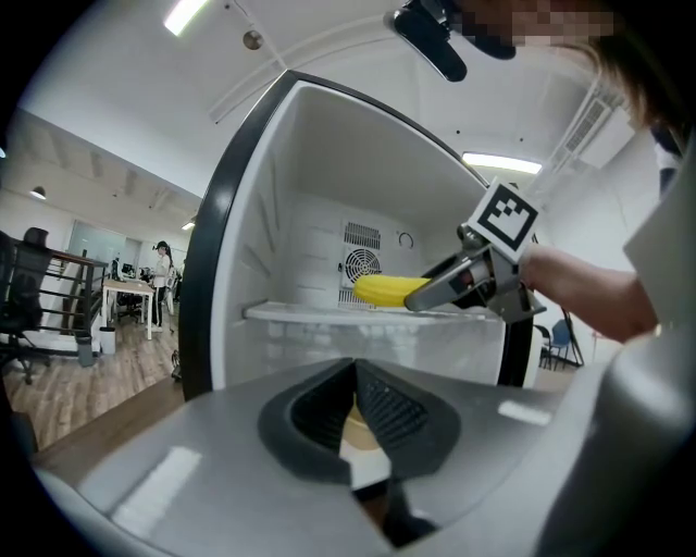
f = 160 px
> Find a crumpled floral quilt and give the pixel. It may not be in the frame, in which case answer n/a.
n/a
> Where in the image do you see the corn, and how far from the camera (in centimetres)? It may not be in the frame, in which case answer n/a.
(x=389, y=291), 23.2 cm
